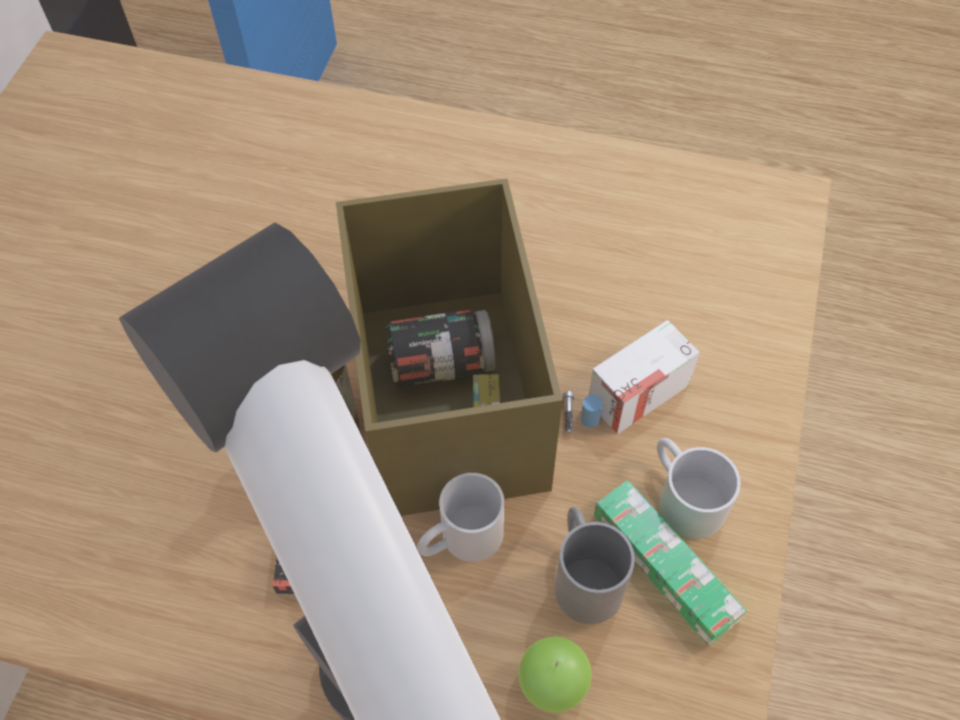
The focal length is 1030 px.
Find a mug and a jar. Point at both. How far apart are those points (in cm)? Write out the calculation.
Mug: pixel (468, 512), depth ~ 120.5 cm
Jar: pixel (440, 347), depth ~ 123.7 cm
Difference in the image plane ~ 19.7 cm
Depth difference = 123.7 - 120.5 = 3.2 cm
Total distance = sqrt(difference in the image plane**2 + depth difference**2) = sqrt(19.7**2 + 3.2**2) = 20.0 cm
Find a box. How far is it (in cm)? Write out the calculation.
Location: (671, 564)
Opposite edges: (609, 493), (728, 629)
Apparent span = sqrt((728 - 609)**2 + (629 - 493)**2) = 181 px
Actual span ~ 19.5 cm
Distance from the camera = focal length * actual span / apparent span = 1030 * 19.5 / 181 = 111.0 cm
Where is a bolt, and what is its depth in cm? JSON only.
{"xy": [568, 411], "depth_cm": 126.6}
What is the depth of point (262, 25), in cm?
245.6
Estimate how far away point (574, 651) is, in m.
1.060
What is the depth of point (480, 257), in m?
1.298
